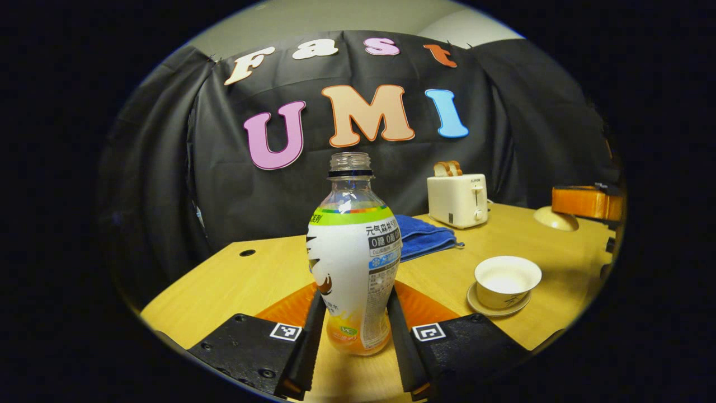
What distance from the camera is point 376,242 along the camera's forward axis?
0.087 m

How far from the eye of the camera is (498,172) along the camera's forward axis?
707 mm

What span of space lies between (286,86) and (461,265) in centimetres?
90.3

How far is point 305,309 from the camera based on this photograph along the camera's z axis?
0.293 feet

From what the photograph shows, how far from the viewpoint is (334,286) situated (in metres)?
0.090

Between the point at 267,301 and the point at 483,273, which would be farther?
the point at 267,301

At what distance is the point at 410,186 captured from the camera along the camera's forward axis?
68.9 centimetres

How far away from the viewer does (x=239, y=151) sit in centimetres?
57.6

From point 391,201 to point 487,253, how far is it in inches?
17.78

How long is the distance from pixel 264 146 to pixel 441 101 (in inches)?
31.48

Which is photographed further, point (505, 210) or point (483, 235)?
point (505, 210)

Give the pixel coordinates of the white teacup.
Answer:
[507,279]

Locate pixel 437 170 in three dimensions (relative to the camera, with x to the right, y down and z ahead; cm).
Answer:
(25.5, -12.8, 53.1)

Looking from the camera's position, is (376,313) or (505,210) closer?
(376,313)

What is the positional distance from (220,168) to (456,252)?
0.857 metres

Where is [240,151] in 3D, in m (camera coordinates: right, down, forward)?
(-0.476, -0.244, 0.577)

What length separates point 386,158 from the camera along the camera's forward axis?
0.658 m

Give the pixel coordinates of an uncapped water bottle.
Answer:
(353, 263)

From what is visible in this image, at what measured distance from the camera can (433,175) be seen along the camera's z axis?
2.209ft
